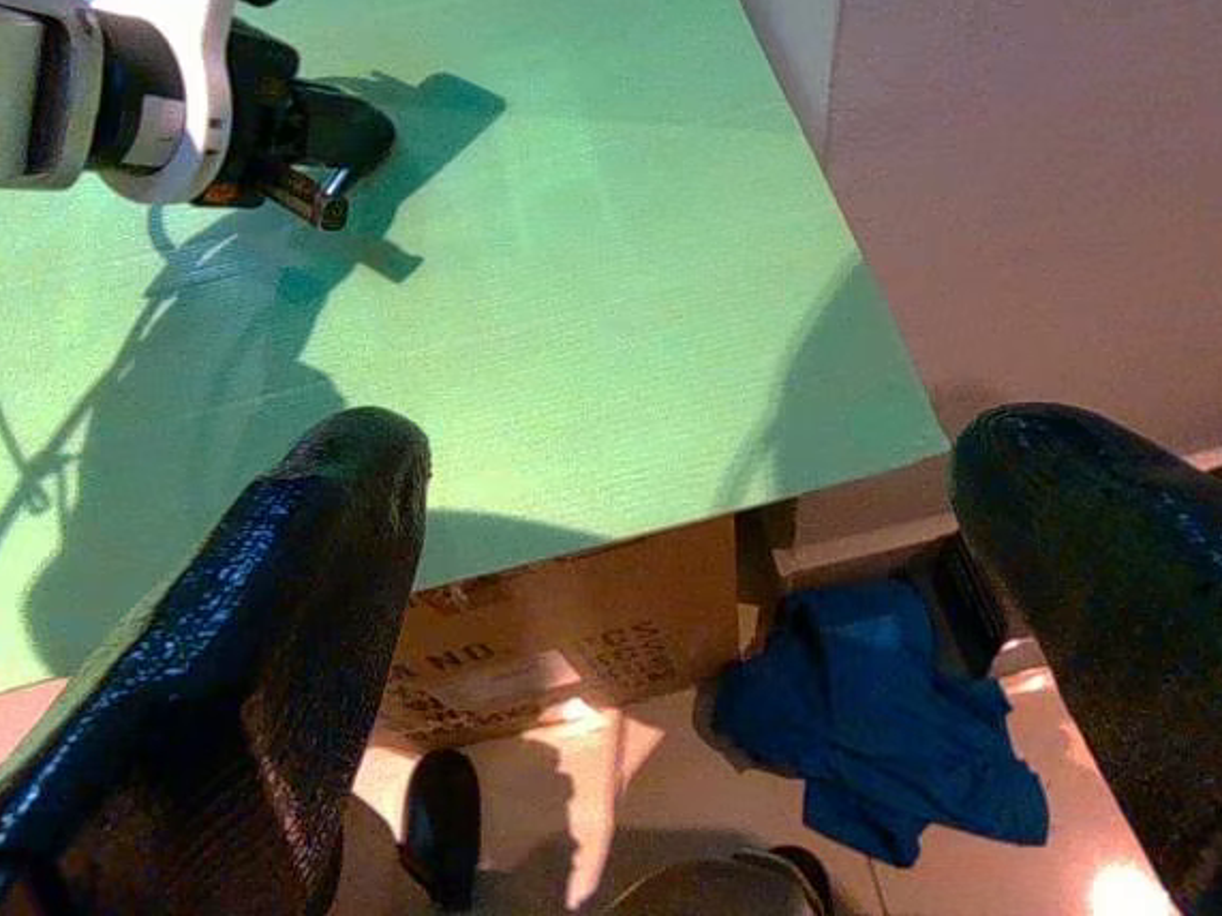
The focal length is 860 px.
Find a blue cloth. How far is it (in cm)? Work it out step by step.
Position in the image: (897, 745)
Edges: (806, 823), (958, 678)
Apparent size = sqrt((958 - 806)^2 + (823 - 678)^2) = 210 px
Real size: about 17.4 cm
Distance = focal length * real size / apparent size = 860 * 17.4 / 210 = 71.3 cm
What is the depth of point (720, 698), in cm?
75.5
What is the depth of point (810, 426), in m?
0.283
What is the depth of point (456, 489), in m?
0.285
